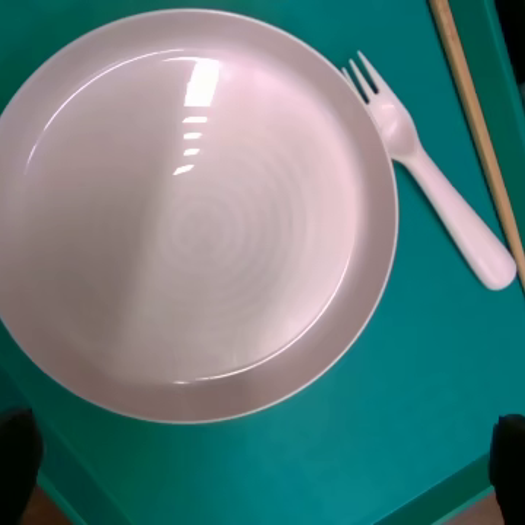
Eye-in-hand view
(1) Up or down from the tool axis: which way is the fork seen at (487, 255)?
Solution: down
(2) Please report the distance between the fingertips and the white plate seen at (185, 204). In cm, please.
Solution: 14.7
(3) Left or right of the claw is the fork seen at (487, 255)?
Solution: right
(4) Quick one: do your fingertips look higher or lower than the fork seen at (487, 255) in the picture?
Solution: lower
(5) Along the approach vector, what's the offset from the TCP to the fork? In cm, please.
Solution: 16.8
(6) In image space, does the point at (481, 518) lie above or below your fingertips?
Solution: below
